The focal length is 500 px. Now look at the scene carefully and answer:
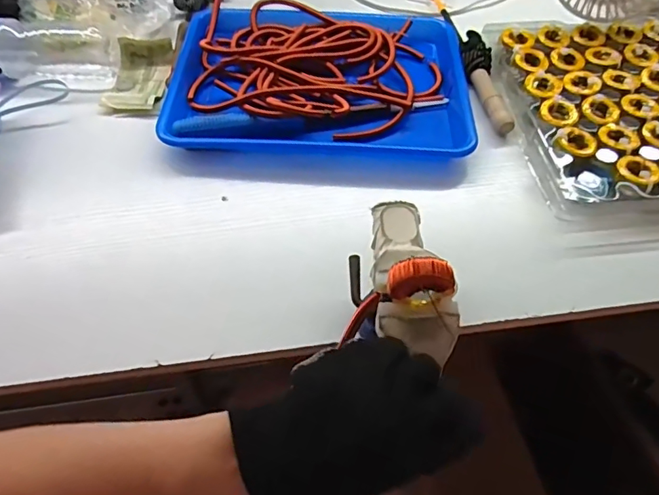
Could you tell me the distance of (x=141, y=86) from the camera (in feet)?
1.967

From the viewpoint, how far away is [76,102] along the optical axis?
0.561 m

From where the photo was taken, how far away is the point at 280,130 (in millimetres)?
535

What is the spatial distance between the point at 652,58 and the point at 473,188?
11.39 inches

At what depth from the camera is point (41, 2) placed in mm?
605

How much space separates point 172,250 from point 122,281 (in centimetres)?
5.4

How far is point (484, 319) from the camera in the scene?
0.431 m

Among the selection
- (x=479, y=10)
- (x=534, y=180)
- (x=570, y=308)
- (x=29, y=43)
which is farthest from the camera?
(x=479, y=10)

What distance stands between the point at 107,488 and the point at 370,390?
0.482ft

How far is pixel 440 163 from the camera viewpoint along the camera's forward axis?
0.537 meters

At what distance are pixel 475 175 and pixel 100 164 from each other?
399 millimetres

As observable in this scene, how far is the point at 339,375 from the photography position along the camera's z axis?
27.7 cm

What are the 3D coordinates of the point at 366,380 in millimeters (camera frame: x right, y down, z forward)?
(20, 72, 272)

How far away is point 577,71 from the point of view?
1.884 feet

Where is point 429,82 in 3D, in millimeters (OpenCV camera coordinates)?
(122, -202, 613)

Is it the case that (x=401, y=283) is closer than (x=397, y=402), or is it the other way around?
(x=397, y=402)

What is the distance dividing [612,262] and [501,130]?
0.589ft

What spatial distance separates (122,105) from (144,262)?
0.208m

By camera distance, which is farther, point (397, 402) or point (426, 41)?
point (426, 41)

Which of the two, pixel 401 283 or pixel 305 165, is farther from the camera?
pixel 305 165

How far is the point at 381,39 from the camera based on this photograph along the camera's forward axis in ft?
2.025

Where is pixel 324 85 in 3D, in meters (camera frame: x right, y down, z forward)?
(-0.006, -0.184, 0.568)

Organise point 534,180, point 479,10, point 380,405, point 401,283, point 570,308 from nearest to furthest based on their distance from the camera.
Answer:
point 380,405
point 401,283
point 570,308
point 534,180
point 479,10
